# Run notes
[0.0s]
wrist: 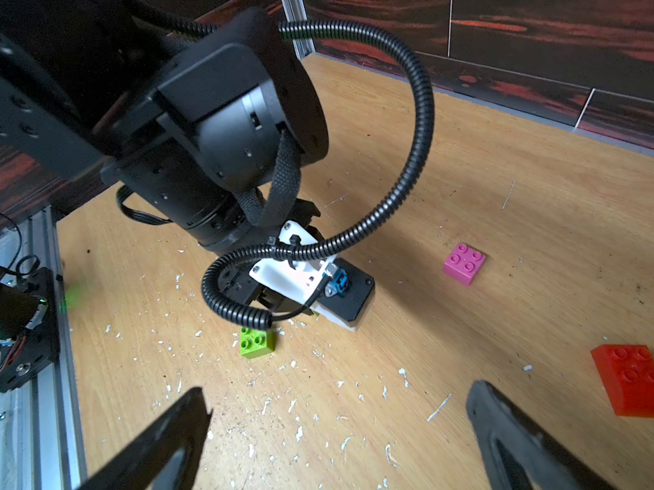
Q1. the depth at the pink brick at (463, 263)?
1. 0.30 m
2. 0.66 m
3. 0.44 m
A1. 1.

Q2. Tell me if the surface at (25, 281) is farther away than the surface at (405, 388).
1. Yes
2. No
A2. 1.

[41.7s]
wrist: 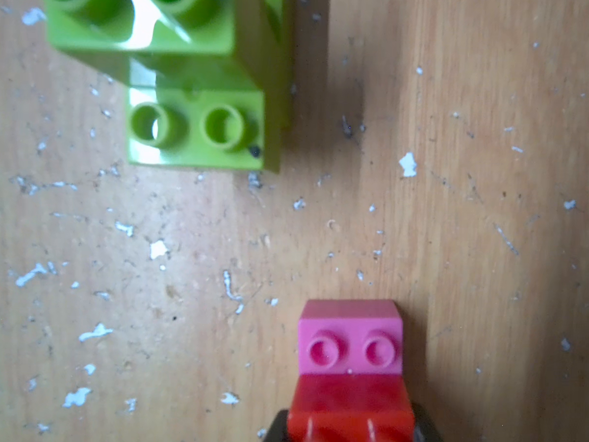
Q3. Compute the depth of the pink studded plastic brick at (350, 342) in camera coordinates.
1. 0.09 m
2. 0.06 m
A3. 1.

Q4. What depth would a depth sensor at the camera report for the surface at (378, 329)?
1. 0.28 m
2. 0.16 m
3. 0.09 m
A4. 3.

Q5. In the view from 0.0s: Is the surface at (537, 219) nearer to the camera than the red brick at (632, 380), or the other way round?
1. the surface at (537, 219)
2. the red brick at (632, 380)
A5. 2.

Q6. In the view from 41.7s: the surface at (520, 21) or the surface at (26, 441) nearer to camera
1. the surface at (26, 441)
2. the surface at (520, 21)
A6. 2.

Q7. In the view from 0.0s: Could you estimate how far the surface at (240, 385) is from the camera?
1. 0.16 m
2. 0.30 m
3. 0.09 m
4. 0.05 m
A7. 2.

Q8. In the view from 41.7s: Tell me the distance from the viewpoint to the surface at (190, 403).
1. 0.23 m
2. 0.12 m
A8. 2.

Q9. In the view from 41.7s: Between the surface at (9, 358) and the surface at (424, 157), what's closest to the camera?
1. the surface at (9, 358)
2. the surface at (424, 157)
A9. 2.

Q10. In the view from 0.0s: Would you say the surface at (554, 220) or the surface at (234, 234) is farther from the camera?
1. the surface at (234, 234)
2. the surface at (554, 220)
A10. 2.

